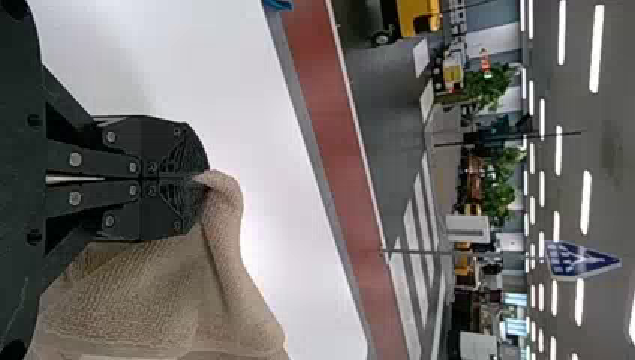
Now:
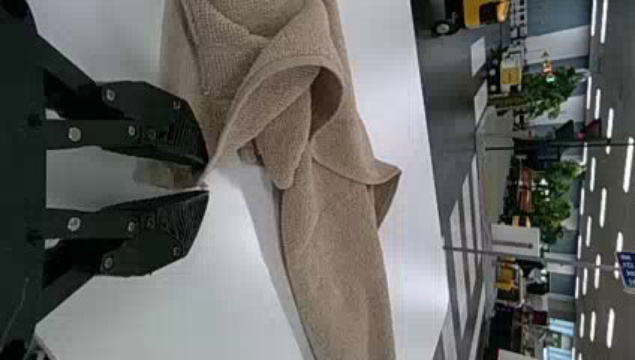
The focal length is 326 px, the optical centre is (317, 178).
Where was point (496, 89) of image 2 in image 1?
[441, 86]
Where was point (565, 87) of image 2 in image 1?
[501, 82]
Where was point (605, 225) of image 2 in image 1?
[545, 205]
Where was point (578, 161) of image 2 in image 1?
[519, 147]
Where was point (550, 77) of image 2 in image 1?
[487, 73]
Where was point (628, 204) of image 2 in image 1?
[561, 187]
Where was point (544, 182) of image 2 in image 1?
[491, 168]
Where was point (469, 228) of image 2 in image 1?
[424, 224]
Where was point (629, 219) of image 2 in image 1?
[563, 201]
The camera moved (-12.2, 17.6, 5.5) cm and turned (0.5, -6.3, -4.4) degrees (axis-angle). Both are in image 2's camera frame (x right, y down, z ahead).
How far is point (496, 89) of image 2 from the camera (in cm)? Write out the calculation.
Match in image 1: (441, 86)
Lens distortion: small
Corrected for the turn = (441, 86) rotated by (-0.5, 6.3, 4.4) degrees = (491, 96)
Shift in y = 96 - 89 = 7 px, too small to triangulate
Depth ≈ 779.6 cm
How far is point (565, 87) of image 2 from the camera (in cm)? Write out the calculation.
Match in image 1: (501, 82)
Lens distortion: small
Corrected for the turn = (501, 82) rotated by (-0.5, 6.3, 4.4) degrees = (559, 95)
Shift in y = 95 - 87 = 8 px, too small to triangulate
Depth ≈ 760.6 cm
